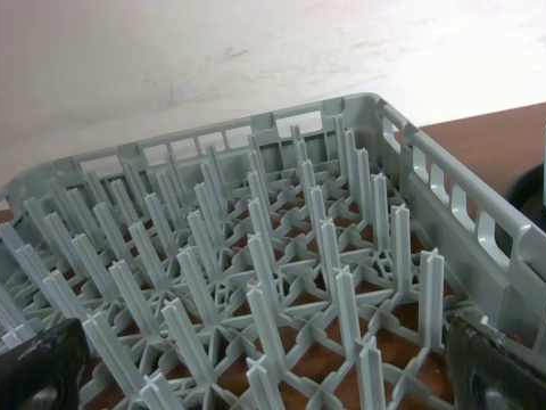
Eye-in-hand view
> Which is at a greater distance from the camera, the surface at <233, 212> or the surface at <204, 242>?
The surface at <233, 212>.
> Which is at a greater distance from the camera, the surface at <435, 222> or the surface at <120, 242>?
The surface at <120, 242>.
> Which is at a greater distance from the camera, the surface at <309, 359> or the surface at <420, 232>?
The surface at <420, 232>.
